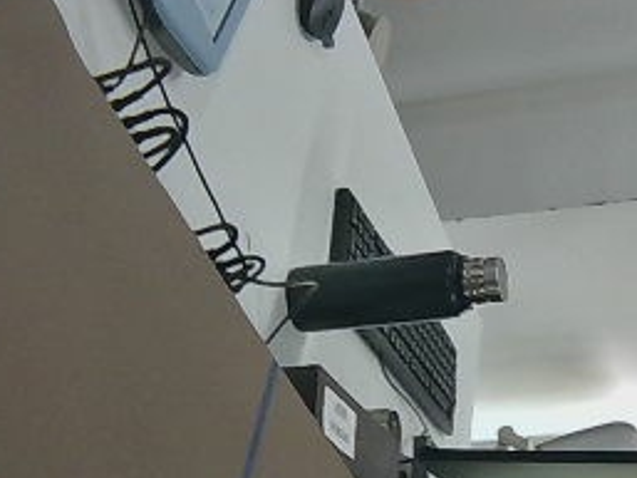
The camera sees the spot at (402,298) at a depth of 107.6 cm.
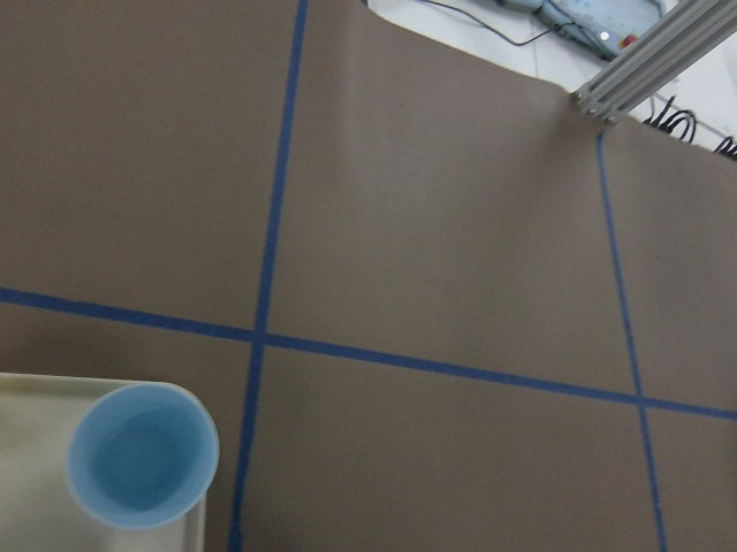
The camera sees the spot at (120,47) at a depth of 46.5 cm.
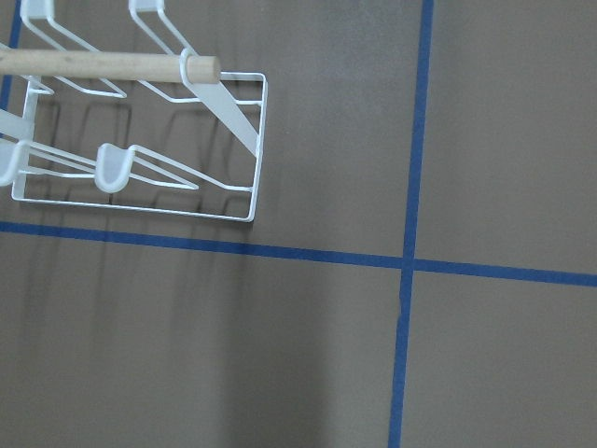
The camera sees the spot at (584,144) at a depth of 36.0 cm.
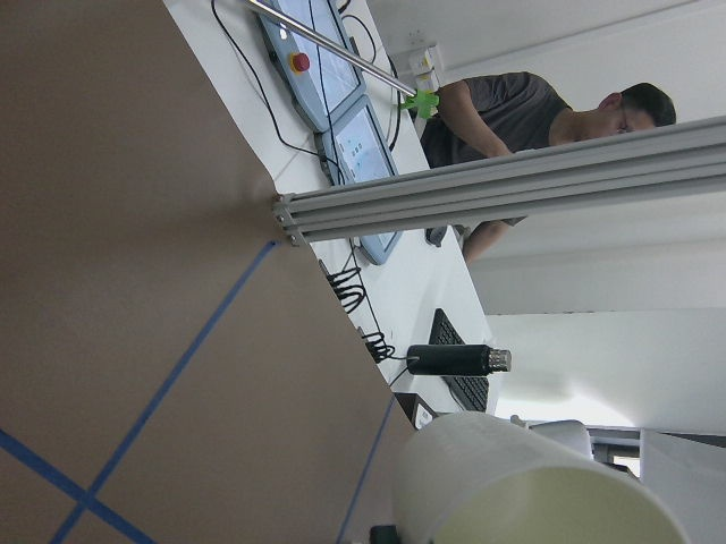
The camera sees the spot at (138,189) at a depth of 50.3 cm.
